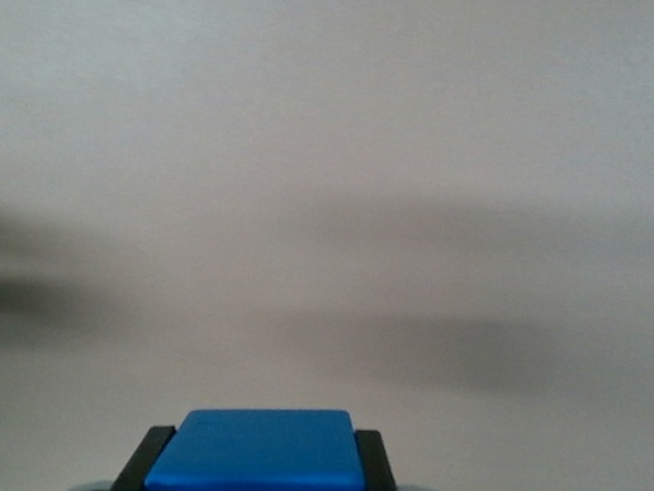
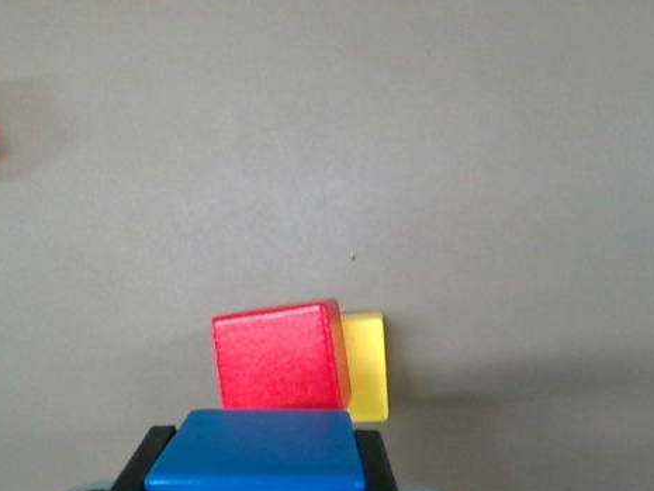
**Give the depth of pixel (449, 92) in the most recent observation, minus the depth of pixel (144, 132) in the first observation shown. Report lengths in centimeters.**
-5.4 cm

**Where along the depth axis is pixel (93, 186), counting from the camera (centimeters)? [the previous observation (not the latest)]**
Around 37.8 cm

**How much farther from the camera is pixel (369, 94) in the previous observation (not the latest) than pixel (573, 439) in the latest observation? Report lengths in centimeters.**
7.0 cm

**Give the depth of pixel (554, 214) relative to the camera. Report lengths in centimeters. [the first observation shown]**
Around 38.1 cm

